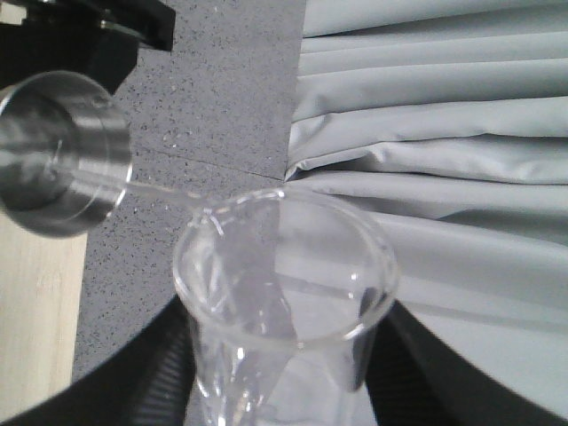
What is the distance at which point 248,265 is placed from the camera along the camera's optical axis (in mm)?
126

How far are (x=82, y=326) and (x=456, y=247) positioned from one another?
391 millimetres

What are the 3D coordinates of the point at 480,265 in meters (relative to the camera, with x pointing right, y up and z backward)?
(0.220, -0.071, -0.499)

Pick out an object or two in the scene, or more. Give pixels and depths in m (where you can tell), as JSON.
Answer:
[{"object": "clear glass beaker", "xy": [285, 266]}, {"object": "jigger", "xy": [59, 150], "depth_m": 0.130}]

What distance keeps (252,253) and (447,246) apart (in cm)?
43.1

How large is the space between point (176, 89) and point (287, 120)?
223 millimetres

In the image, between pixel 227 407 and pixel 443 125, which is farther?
pixel 443 125

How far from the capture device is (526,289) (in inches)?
19.15

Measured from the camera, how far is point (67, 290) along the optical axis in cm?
30.0

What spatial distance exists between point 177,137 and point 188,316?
331mm

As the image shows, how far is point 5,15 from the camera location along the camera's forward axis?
0.186 metres

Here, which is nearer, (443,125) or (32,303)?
(32,303)

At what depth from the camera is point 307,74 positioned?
1.981 feet

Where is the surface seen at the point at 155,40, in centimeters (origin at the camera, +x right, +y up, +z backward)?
(-5.6, 6.9, -18.5)

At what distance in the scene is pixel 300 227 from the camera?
4.73 inches

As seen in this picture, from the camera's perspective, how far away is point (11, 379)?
27.2cm

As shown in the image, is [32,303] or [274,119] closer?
[32,303]

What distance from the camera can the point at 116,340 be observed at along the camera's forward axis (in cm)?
36.7
